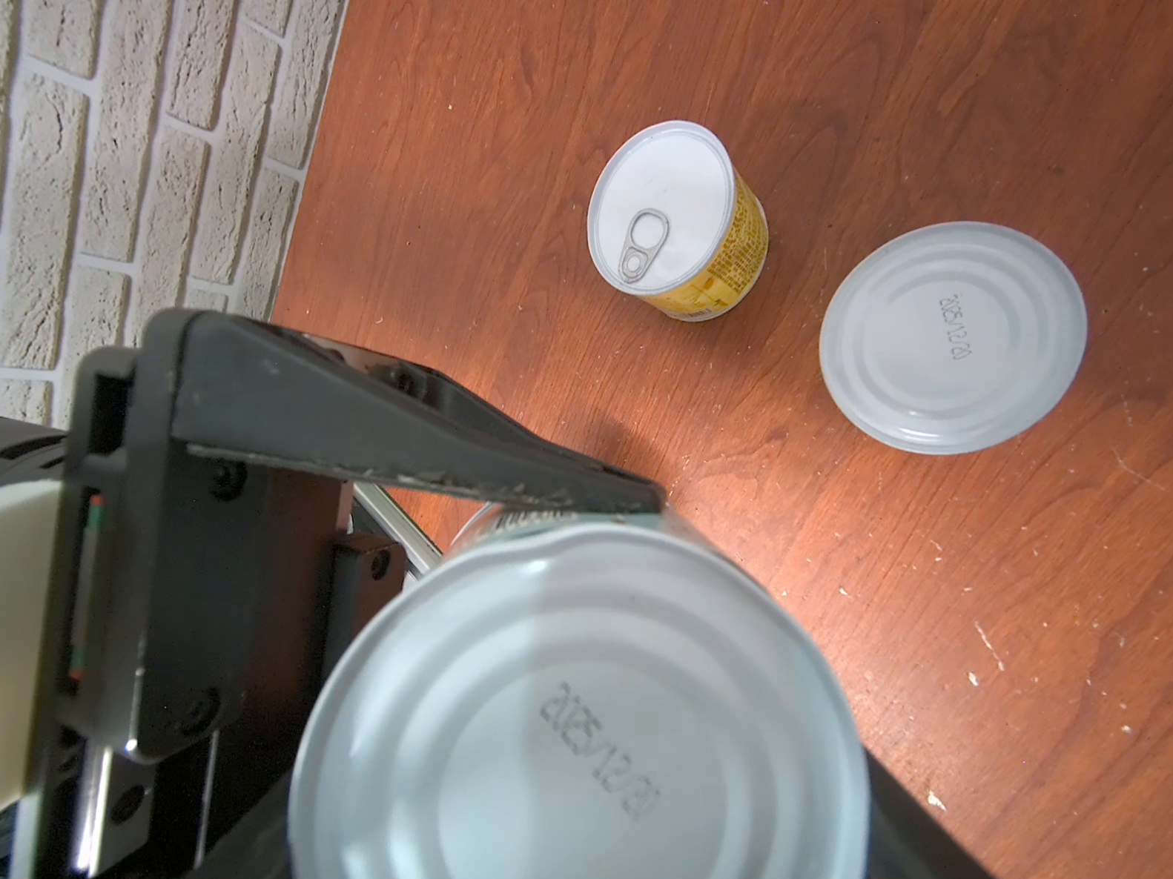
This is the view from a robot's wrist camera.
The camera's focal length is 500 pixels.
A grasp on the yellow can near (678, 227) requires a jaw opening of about 7.5 centimetres.
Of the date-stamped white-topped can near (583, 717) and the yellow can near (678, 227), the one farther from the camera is the yellow can.
